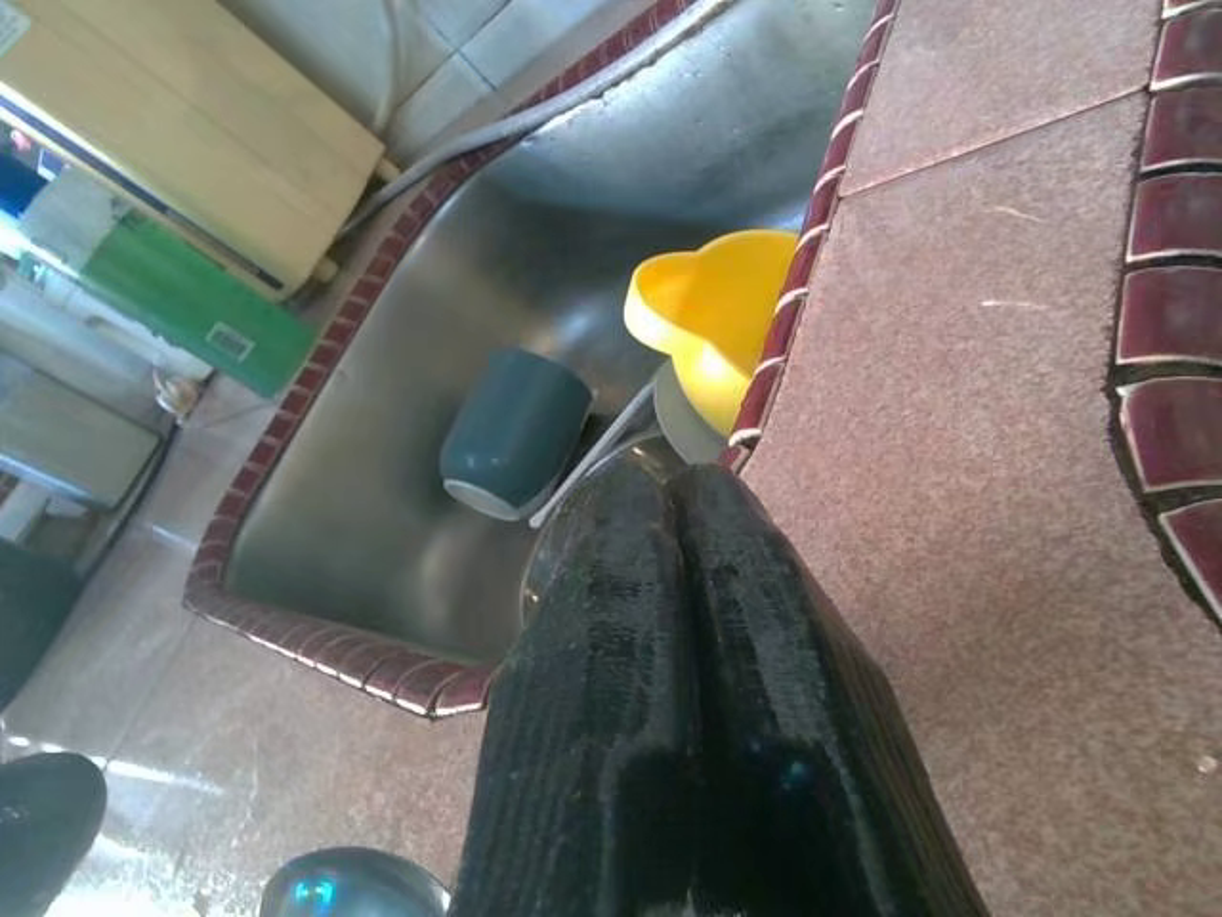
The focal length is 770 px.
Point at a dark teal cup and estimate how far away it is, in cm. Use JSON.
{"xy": [516, 430], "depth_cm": 47.9}
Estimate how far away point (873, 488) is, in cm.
12.8
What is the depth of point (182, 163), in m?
0.520
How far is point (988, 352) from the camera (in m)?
0.126
